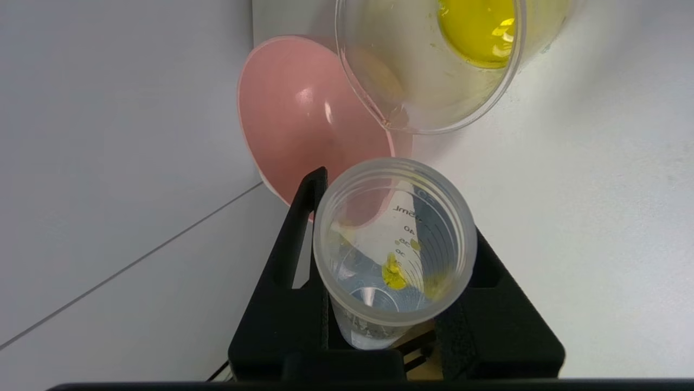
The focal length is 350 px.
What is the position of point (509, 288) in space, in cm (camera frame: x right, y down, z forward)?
(3.7, 2.1, 7.7)

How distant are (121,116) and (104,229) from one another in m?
0.11

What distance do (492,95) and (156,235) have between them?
1.145 feet

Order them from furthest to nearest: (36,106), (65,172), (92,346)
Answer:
(92,346) → (65,172) → (36,106)

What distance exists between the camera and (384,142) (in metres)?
0.30

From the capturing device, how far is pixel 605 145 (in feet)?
0.70

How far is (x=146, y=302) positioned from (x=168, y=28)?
11.51 inches

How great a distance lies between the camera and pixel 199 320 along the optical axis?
0.49 metres

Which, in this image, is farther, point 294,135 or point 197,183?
point 197,183

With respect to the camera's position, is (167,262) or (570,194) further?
(167,262)

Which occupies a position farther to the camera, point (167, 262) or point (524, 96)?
point (167, 262)

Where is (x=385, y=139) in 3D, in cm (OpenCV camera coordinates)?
(3.5, -4.5, 29.7)

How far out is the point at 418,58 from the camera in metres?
0.25

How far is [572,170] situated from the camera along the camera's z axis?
231mm

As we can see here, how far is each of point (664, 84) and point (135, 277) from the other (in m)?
0.45

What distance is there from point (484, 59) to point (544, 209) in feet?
0.39

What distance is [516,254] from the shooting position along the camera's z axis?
28.8cm

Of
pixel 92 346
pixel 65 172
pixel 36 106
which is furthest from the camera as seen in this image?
pixel 92 346

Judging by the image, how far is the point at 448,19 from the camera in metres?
0.22

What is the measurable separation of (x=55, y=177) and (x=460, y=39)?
0.30 meters

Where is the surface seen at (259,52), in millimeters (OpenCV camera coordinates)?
(-59, -98, 244)

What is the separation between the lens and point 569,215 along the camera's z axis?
0.25m

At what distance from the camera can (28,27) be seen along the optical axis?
20.2 cm
